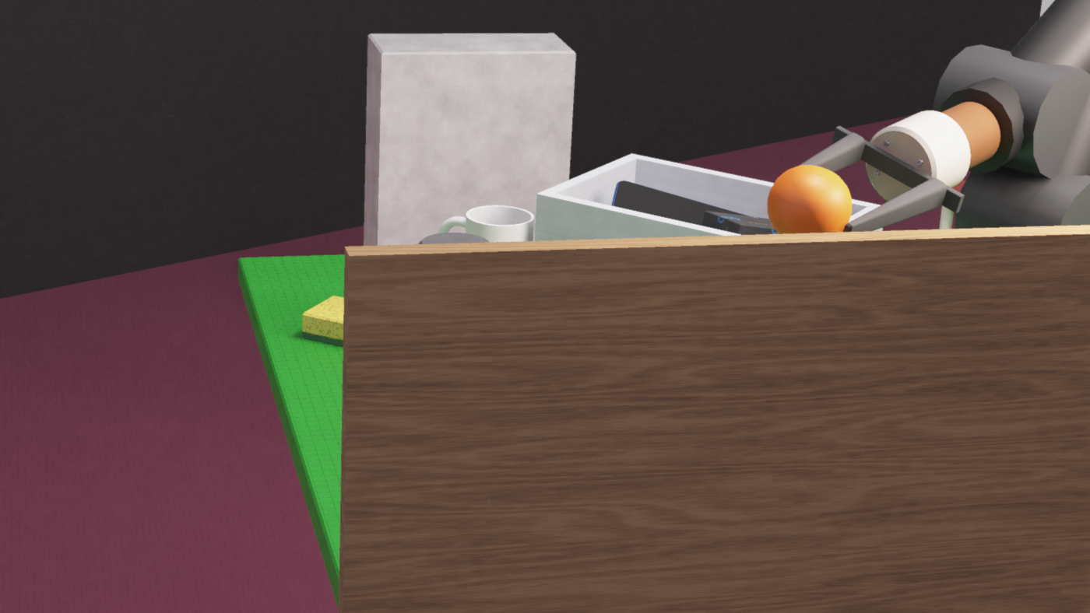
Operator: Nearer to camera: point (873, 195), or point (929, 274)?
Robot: point (929, 274)
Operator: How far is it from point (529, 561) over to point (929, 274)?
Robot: 0.36 m
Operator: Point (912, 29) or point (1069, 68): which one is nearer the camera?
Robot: point (1069, 68)
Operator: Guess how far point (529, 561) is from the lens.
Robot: 1.48 m
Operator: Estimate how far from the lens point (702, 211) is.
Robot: 2.14 m
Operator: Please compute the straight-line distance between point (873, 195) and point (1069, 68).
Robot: 4.18 m
